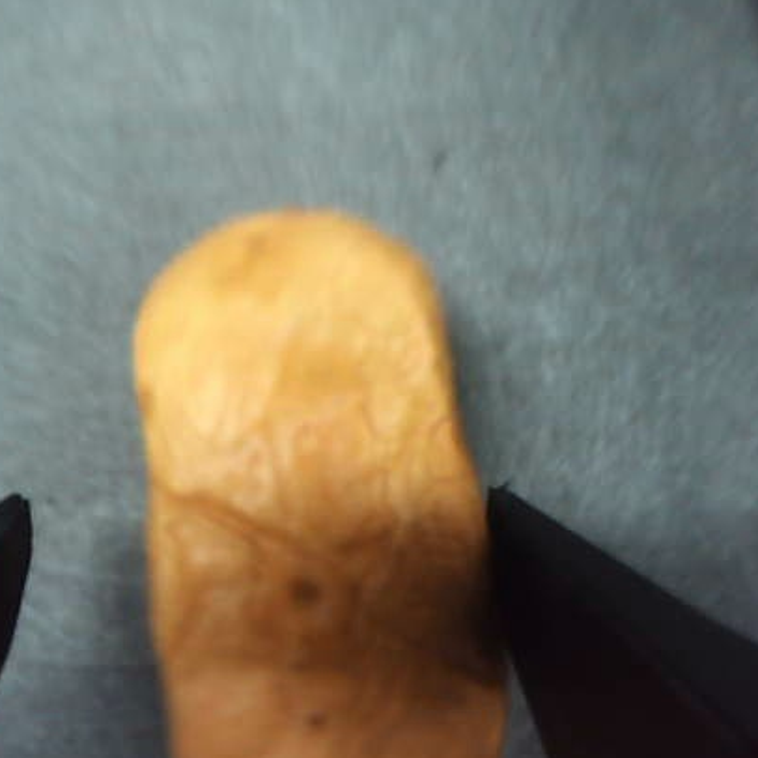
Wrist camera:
which direction should the robot hand go, and how much, to face the potato @ (308, 510) straight on
A rough figure will do. -> Right 5 millimeters; up 15 millimeters.
depth of the potato @ (308, 510)
A rough figure will do. -> Approximately 100 millimeters.
